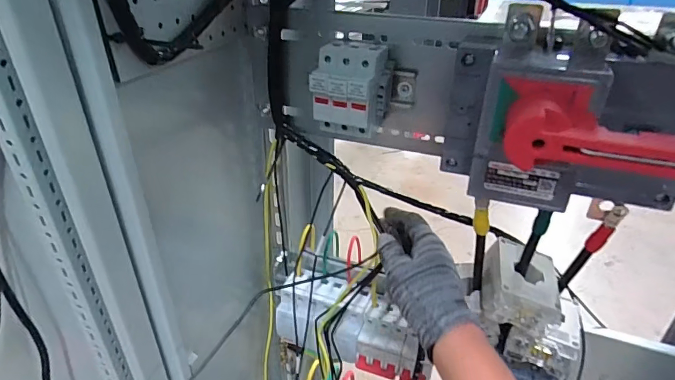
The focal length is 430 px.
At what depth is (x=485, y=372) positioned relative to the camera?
313 mm

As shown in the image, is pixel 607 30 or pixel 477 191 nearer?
pixel 607 30

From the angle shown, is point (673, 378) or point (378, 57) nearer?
point (378, 57)

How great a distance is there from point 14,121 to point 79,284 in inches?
5.52

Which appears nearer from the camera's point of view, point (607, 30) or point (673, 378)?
point (607, 30)

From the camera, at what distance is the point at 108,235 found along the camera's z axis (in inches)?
12.34

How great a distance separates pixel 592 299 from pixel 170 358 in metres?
1.780

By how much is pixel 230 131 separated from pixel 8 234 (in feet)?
0.782

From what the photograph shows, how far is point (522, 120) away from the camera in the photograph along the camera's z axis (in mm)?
259

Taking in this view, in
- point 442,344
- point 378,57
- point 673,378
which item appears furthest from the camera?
point 673,378

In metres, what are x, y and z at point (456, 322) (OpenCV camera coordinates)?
(0.094, 0.104, 0.336)

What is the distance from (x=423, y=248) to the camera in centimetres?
38.9

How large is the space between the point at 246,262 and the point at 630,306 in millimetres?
1616

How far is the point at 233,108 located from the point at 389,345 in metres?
0.332

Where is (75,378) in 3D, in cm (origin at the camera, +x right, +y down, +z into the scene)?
(-28.6, 20.6, 46.6)

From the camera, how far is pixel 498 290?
0.396 m

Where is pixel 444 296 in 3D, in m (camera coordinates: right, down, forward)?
(0.088, 0.088, 0.352)

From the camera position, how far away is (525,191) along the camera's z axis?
0.331 metres

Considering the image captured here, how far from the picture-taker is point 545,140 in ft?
0.839

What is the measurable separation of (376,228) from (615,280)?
1759 millimetres

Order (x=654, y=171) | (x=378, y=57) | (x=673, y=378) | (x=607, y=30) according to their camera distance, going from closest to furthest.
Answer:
(x=654, y=171) < (x=607, y=30) < (x=378, y=57) < (x=673, y=378)

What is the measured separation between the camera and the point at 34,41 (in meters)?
0.235

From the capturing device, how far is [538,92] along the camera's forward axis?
28.2cm
